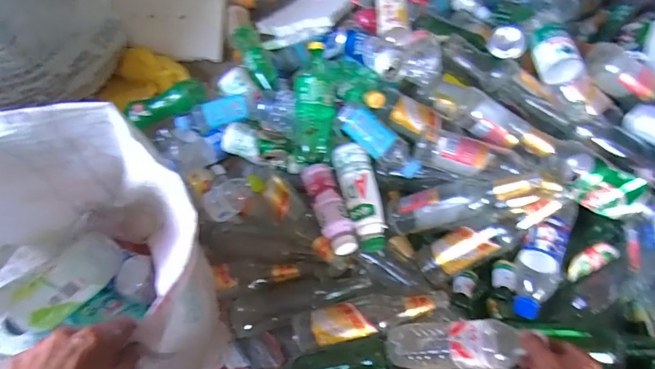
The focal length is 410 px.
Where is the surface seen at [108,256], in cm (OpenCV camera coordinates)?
(-36.0, 11.8, 67.5)

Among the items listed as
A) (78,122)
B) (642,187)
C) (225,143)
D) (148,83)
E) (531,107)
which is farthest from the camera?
(148,83)

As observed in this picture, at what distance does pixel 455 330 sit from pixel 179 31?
1.00 m

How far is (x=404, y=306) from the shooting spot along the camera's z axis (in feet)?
2.23

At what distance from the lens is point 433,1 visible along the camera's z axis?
111.3cm

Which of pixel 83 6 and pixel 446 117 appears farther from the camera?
pixel 83 6

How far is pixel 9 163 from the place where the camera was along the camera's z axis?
0.52 metres

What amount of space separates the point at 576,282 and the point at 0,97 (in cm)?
113.6

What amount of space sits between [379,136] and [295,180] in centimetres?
22.3

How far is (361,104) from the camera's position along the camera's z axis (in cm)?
73.8

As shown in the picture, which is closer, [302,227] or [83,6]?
[302,227]

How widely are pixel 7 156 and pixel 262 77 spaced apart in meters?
0.54

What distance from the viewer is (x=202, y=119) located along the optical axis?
879 millimetres

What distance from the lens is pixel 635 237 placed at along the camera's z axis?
0.64 m

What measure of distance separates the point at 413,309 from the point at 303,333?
0.19m

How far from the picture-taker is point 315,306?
740 mm

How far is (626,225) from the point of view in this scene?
659mm

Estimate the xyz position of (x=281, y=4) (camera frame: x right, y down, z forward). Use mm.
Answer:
(-137, -535, 1228)

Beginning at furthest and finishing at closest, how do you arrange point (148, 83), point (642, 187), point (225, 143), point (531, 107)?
point (148, 83)
point (225, 143)
point (531, 107)
point (642, 187)

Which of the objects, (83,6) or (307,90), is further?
(83,6)

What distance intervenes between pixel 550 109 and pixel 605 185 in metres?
0.16

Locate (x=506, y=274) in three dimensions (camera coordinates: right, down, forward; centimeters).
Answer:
(28.6, 14.3, 65.9)

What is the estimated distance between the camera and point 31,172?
0.55 meters
